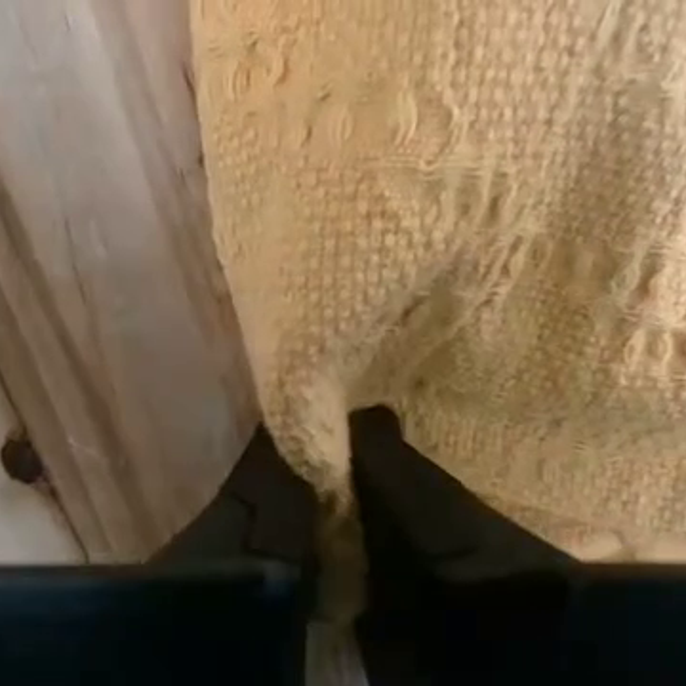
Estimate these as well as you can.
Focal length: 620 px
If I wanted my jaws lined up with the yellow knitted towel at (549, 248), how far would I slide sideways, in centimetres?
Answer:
3.3 centimetres to the right.
